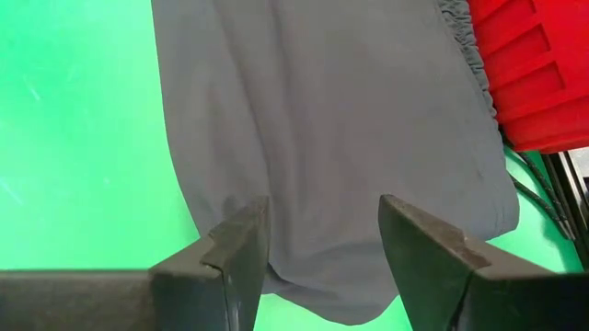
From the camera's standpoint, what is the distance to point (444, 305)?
6.9 cm

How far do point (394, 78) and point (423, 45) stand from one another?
0.130ft

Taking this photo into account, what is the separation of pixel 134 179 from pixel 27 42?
134mm

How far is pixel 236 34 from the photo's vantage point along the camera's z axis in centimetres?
22.0

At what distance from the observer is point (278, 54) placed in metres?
0.22

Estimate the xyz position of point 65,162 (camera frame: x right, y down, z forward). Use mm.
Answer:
(-163, -3, 212)

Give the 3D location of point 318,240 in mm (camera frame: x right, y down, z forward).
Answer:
(16, 48, 193)

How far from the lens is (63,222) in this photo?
0.669 feet

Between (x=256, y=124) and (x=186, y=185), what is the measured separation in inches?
2.38

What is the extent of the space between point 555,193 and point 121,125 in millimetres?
423

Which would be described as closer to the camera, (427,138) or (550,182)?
(427,138)

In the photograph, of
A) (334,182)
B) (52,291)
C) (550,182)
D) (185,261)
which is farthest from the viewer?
(550,182)

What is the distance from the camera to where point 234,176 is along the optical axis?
193mm

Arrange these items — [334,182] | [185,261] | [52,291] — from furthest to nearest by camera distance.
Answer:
1. [334,182]
2. [185,261]
3. [52,291]

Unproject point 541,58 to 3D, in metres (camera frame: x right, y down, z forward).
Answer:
(0.197, -0.085, 0.235)

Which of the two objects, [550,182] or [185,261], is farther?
[550,182]

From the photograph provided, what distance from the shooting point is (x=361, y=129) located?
215 mm

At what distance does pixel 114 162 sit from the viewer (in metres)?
0.22

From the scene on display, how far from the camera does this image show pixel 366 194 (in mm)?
205

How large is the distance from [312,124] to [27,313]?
188mm

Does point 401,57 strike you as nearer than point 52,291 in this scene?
No

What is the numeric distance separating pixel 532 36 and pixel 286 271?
26.5 centimetres

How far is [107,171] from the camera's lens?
0.22 metres
